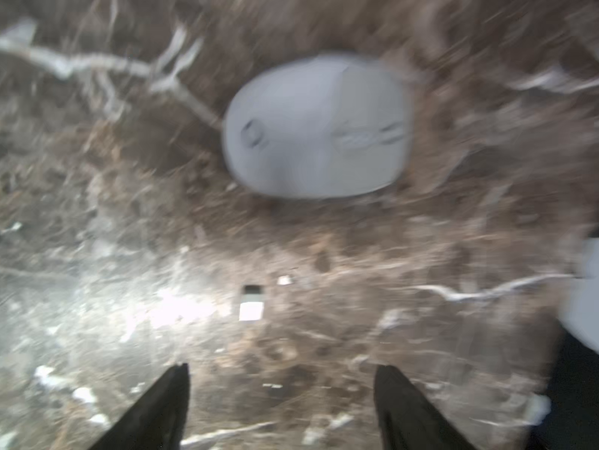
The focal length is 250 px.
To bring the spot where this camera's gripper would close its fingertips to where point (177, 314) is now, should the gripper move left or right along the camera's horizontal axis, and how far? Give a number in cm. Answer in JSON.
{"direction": "left", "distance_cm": 6.8}

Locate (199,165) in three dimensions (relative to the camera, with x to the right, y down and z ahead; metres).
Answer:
(-0.056, -0.031, 0.138)

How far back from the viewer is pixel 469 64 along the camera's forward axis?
0.604 ft

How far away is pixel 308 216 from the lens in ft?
0.543

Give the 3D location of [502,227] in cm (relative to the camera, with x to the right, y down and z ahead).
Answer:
(16.9, 0.2, 22.6)

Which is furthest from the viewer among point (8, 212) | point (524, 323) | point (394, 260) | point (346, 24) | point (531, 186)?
point (524, 323)

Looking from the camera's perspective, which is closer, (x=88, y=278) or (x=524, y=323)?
(x=88, y=278)

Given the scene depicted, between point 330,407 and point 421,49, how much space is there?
250mm

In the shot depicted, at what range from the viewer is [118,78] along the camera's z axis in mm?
118

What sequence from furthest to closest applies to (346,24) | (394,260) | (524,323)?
(524,323), (394,260), (346,24)

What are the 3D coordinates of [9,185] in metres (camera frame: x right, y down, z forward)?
(-0.140, -0.018, 0.110)

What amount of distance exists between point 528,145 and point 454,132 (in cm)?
7.6

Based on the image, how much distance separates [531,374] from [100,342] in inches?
15.82

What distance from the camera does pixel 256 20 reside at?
0.440ft

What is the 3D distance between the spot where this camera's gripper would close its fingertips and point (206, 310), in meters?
0.080

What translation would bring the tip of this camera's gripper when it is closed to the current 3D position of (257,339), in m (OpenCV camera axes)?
(-0.022, 0.021, 0.077)

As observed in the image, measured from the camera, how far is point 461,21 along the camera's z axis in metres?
0.176

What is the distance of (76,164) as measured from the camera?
11.8 cm

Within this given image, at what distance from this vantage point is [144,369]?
14.8 cm

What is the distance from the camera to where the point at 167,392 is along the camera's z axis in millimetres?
73

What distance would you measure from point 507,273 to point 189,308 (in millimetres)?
269

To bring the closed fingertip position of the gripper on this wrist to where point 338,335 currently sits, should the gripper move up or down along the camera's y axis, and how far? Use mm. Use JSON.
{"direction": "down", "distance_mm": 25}

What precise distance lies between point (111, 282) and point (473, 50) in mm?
268

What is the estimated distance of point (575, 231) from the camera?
0.854 ft

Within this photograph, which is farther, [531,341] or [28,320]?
[531,341]

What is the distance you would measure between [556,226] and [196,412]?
0.337 meters

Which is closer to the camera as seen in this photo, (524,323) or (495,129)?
(495,129)
